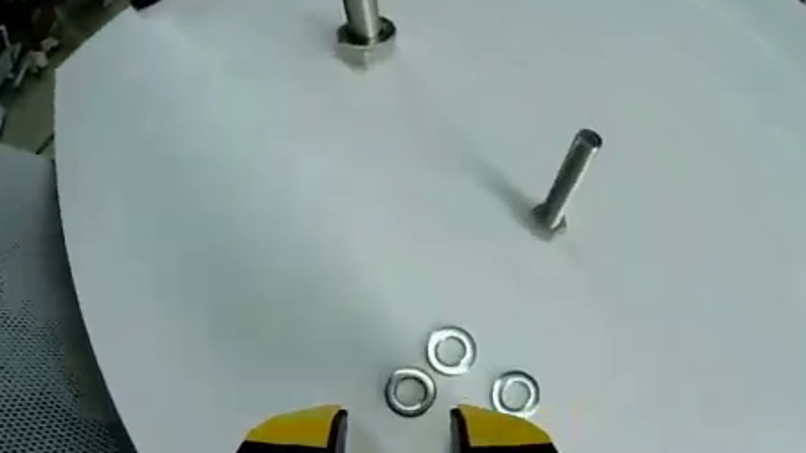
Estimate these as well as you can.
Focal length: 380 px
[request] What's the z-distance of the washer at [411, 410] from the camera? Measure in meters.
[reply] 0.134m
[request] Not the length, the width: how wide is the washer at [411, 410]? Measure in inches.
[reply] 0.8in
